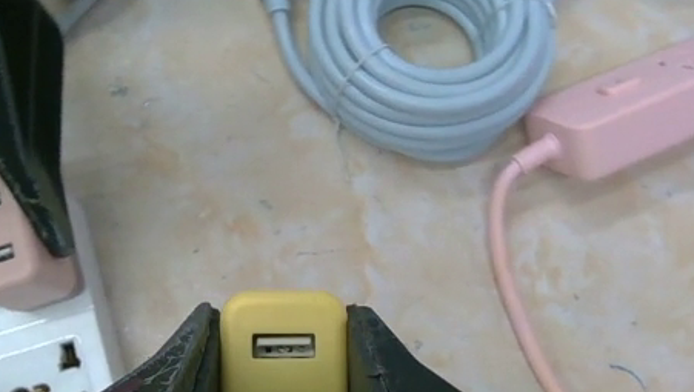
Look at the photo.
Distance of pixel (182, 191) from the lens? about 289 mm
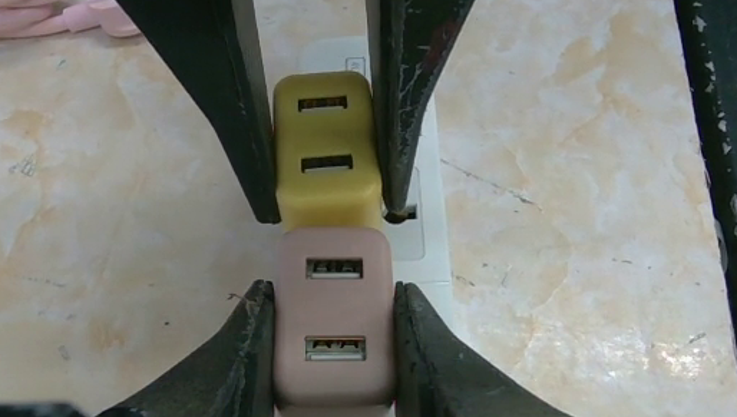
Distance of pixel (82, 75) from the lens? about 274 mm
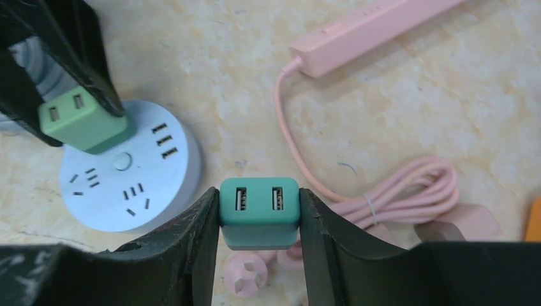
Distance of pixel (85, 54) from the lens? about 177 mm
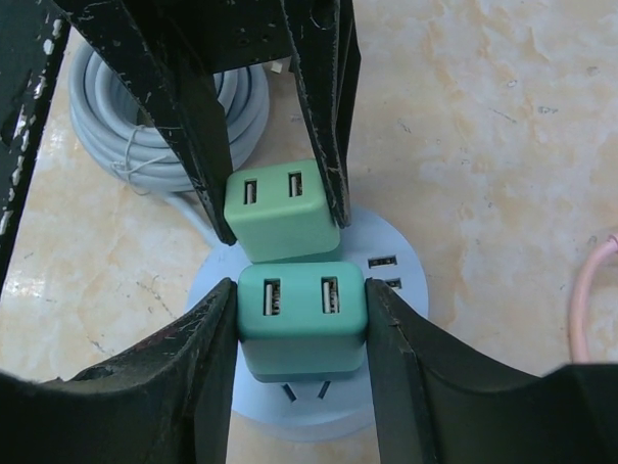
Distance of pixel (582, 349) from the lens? about 207 mm
